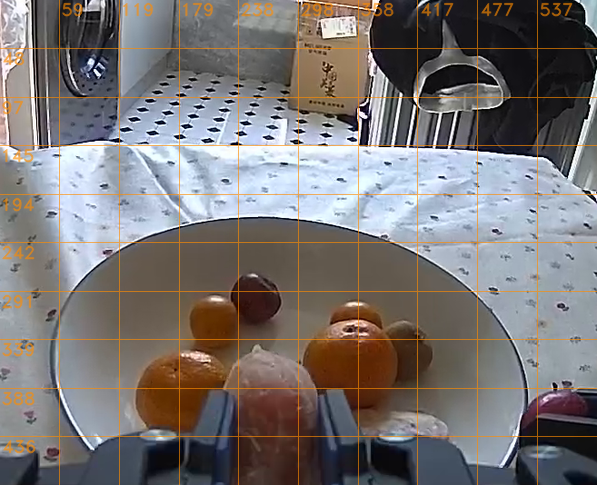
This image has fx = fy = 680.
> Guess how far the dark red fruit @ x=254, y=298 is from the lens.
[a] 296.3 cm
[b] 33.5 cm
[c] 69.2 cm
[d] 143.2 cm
b
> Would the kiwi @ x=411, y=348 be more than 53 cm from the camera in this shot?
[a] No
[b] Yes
a
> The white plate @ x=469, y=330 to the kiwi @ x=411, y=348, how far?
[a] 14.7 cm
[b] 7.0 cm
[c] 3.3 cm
c
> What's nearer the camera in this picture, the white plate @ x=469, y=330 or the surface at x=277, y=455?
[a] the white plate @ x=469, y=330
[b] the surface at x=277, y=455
b
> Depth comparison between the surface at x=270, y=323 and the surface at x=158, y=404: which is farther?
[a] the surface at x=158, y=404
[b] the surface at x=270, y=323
b
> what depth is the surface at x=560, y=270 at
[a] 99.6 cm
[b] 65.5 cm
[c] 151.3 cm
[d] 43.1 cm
d
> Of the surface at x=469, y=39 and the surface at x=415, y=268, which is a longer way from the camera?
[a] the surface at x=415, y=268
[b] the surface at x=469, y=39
b
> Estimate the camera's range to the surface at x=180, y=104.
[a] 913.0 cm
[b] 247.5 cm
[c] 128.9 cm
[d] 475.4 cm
b
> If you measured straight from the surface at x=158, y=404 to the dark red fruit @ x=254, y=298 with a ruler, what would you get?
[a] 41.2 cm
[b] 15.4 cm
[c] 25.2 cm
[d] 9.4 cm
d
